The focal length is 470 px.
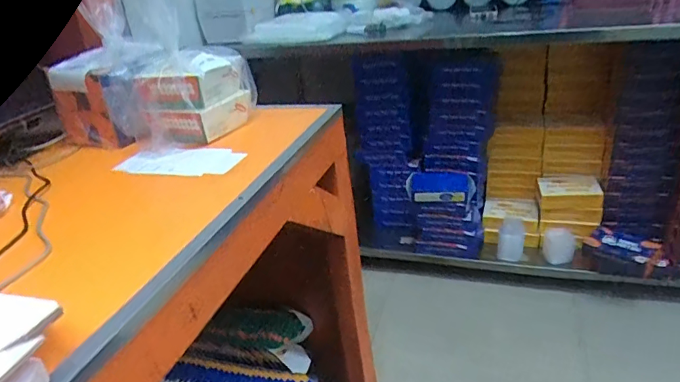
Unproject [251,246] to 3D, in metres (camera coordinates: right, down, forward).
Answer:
(-0.096, 0.060, 0.511)

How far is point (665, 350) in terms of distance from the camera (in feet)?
4.549

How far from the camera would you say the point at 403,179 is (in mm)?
1690

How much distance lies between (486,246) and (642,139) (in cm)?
58.2

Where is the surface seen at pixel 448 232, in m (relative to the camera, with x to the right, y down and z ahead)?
(0.378, 0.145, 1.638)

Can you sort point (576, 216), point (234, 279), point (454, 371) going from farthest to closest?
point (576, 216) > point (454, 371) > point (234, 279)

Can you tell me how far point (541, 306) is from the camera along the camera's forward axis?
5.094 feet

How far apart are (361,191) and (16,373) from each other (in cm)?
157.5

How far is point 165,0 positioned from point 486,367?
1511 mm

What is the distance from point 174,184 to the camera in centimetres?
62.2

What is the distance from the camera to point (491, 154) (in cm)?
168.9

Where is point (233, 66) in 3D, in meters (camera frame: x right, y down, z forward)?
(-0.149, -0.174, 0.660)

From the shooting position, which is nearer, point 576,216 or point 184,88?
point 184,88

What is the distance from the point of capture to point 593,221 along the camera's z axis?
1607 mm

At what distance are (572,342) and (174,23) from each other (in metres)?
1.603

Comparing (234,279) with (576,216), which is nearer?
(234,279)

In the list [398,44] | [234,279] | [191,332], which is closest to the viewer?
[191,332]

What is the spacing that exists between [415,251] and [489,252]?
0.839ft

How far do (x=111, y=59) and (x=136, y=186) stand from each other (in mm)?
203

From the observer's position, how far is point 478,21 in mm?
1570

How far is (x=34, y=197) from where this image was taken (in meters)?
0.554

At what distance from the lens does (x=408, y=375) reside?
4.564 ft

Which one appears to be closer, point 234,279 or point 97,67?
point 234,279
